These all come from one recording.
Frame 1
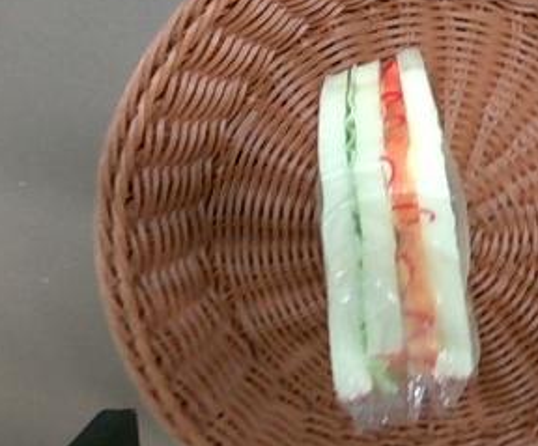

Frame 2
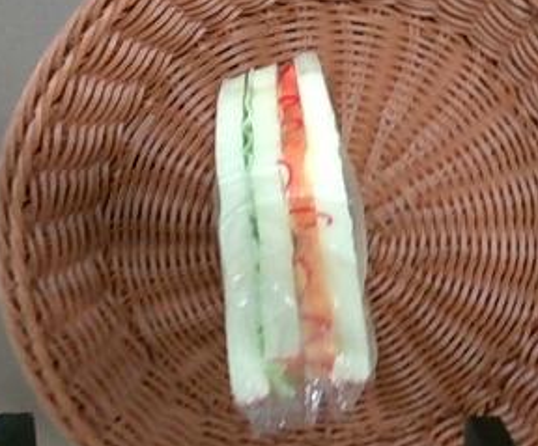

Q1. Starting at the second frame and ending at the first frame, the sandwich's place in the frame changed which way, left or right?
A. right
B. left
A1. A.

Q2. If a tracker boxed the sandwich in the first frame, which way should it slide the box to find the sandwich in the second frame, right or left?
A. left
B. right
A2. A.

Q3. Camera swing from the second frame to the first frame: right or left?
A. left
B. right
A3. A.

